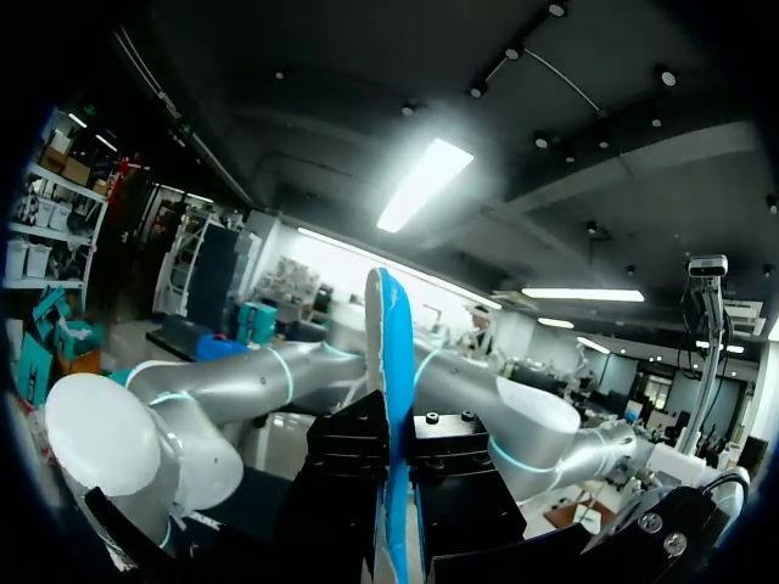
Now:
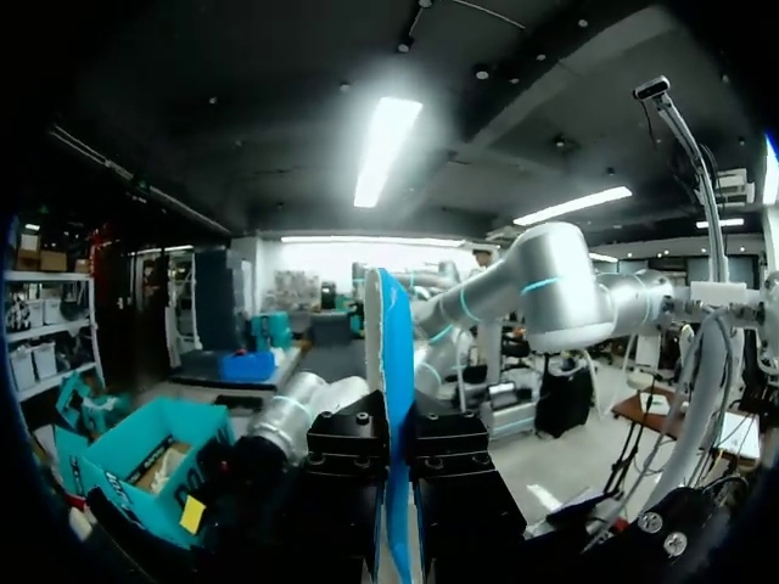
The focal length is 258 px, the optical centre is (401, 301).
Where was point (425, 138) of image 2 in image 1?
[467, 185]
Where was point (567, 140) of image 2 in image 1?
[600, 229]
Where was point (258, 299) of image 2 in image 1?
[256, 277]
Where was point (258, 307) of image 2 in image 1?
[253, 285]
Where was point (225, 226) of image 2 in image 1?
[249, 196]
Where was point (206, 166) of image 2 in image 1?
[252, 133]
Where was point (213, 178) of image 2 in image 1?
[255, 147]
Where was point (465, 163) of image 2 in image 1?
[496, 221]
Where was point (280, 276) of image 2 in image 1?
[284, 263]
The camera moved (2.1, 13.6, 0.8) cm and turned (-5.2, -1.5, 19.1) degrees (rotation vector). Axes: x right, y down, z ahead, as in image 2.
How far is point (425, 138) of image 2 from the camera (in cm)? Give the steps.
Match in image 1: (467, 185)
Lens distortion: too large to triangulate
Depth by eye ≈ 266.5 cm
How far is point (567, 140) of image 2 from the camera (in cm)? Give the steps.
Match in image 1: (600, 229)
Lens distortion: too large to triangulate
Depth by eye ≈ 252.7 cm
